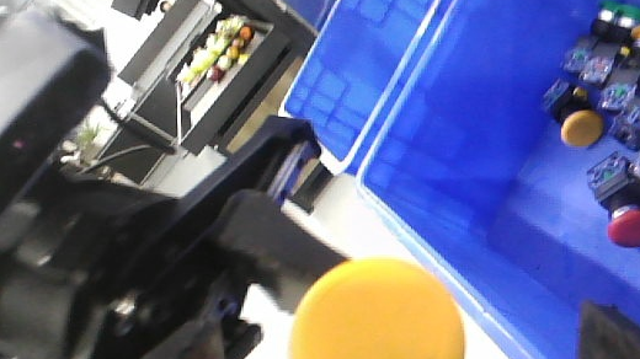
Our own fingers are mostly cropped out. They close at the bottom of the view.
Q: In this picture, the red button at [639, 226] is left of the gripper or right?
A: right
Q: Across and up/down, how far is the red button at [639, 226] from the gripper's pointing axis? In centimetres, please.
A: 18.6 right; 11.7 down
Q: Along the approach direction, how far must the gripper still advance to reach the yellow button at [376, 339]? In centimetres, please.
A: 1.0
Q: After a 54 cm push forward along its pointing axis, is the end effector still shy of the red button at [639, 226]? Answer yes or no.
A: No.
